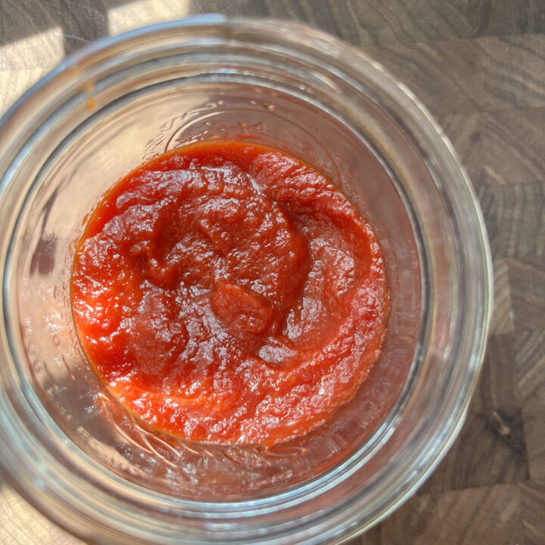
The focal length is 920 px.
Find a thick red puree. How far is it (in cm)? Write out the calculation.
Location: (228, 294)
Edge pixels: (83, 235), (378, 353)
Apparent span = sqrt((378 - 83)^2 + (353 - 235)^2) = 318 px
True span: about 6.9 cm
Distance from the camera = focal length * true span / apparent span = 920 * 6.9 / 318 = 20.0 cm
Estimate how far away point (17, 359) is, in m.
0.192
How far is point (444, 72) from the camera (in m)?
0.212
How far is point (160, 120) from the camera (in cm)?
20.0
